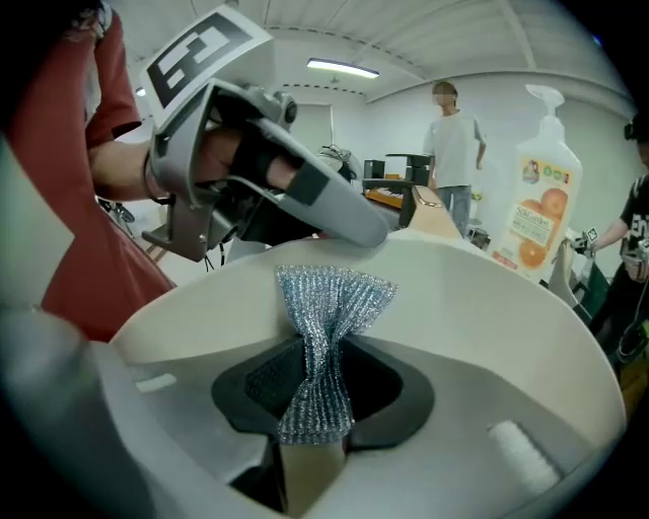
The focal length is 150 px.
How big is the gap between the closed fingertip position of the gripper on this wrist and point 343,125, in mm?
4480

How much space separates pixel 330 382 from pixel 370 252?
0.323ft

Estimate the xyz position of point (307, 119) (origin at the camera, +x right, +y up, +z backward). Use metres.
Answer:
(-0.407, 3.337, -2.849)

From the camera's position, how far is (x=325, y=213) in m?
0.075

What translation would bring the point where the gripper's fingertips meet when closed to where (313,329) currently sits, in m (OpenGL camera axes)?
(0.000, 0.006, 0.010)

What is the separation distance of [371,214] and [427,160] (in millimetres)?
312

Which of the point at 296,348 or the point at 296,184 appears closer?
the point at 296,184

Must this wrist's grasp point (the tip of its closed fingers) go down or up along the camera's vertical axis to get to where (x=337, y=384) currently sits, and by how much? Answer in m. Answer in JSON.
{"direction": "down", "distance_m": 0.035}

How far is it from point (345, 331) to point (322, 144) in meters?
4.372

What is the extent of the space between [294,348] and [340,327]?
0.033 m

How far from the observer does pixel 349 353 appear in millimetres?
87

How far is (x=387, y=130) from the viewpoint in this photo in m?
2.684

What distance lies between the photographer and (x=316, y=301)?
103 mm

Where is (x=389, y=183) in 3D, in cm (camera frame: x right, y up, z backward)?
(14.2, 16.6, -29.9)

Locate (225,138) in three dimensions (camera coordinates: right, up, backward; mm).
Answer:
(-54, 66, -61)

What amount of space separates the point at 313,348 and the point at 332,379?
2.8cm

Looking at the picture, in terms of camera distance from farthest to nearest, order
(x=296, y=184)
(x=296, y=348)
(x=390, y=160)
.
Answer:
(x=390, y=160), (x=296, y=348), (x=296, y=184)

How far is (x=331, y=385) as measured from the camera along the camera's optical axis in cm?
8.9

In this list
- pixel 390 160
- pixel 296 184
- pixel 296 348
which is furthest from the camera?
pixel 390 160

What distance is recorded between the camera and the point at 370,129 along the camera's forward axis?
308.6 centimetres

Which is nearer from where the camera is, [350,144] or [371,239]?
[371,239]

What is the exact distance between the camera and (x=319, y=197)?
70 mm

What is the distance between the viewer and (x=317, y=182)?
0.218 ft

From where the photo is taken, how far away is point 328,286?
106 millimetres

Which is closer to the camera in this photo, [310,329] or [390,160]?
[310,329]

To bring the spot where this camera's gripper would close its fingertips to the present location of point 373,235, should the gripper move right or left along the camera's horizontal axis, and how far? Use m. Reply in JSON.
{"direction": "right", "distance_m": 0.037}

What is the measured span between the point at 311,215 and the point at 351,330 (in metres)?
0.078
